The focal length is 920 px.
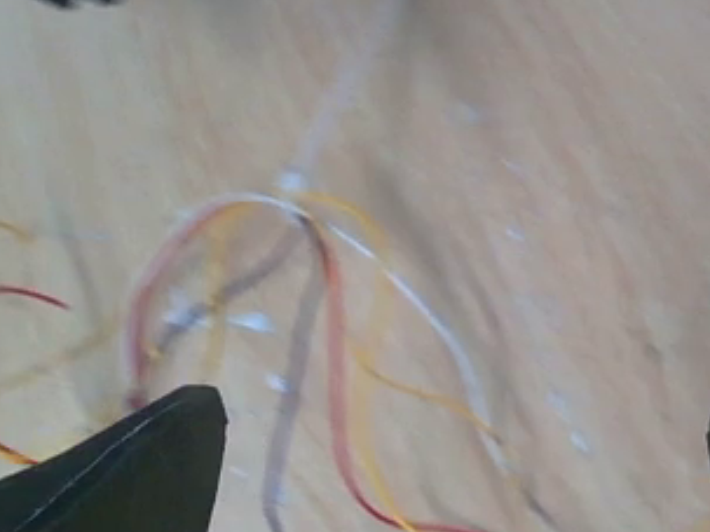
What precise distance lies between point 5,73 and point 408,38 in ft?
0.55

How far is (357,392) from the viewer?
0.33 meters

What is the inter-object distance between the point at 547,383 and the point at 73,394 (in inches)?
6.86

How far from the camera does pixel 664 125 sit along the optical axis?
1.111 feet

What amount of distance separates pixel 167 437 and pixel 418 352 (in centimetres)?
21.3

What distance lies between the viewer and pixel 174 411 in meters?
0.13

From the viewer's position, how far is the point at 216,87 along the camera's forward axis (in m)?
0.38

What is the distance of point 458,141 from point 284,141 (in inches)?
2.67

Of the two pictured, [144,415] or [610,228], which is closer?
[144,415]

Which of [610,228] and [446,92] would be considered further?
[446,92]

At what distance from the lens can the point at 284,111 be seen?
37.2 centimetres

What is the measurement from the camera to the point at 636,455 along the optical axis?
0.31 meters

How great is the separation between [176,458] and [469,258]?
0.731ft

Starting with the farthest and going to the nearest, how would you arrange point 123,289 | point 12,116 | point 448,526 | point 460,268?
point 12,116 → point 123,289 → point 460,268 → point 448,526

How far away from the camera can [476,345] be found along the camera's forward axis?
33.0 cm

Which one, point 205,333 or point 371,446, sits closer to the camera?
point 371,446

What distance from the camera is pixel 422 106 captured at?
36.1 cm

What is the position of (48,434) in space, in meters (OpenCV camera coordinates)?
(-0.111, 0.062, 0.353)

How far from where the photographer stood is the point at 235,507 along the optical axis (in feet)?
1.09

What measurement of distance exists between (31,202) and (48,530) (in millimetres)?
310

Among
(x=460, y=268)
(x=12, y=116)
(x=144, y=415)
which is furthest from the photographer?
(x=12, y=116)

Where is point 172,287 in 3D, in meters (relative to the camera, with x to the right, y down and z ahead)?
(-0.068, 0.008, 0.360)

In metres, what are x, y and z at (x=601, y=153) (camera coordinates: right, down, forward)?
(0.093, -0.043, 0.341)
